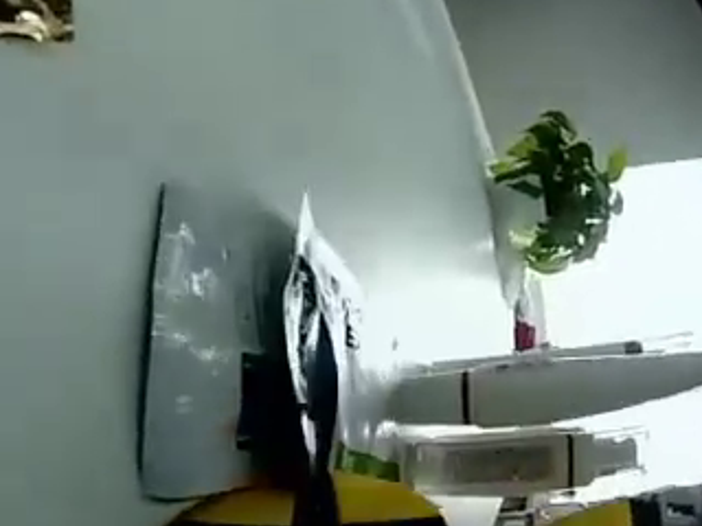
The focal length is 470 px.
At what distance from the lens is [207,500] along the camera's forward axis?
87 mm

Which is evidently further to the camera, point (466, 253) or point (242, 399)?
point (466, 253)

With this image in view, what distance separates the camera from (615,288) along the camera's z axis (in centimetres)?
224.8

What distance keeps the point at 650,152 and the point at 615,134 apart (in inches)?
9.42

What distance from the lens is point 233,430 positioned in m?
0.098

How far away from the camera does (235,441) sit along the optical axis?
9.8cm

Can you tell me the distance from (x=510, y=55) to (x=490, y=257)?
2.365 metres

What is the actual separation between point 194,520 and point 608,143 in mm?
2824

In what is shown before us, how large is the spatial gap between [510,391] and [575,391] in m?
0.030

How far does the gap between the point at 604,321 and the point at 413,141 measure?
2378mm

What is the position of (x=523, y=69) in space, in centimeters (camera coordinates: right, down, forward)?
(108.9, -119.7, 256.8)

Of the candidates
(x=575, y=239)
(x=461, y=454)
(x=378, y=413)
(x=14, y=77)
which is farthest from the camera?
(x=575, y=239)

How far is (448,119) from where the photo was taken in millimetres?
534

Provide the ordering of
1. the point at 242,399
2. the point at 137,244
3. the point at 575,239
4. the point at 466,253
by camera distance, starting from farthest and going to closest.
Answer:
the point at 575,239 > the point at 466,253 > the point at 242,399 > the point at 137,244

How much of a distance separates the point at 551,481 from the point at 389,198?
0.536 feet

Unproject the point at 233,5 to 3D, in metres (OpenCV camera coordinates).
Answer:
(-0.034, -0.078, 0.122)

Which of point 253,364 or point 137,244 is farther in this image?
point 253,364

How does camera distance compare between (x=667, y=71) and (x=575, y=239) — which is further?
(x=667, y=71)

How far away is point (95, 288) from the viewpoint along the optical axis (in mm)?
70

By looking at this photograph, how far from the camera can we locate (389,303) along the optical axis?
213 mm

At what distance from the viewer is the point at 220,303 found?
10.1 cm

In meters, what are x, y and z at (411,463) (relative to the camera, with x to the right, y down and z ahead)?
(0.031, 0.100, 0.215)

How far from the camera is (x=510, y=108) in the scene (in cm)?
256.5
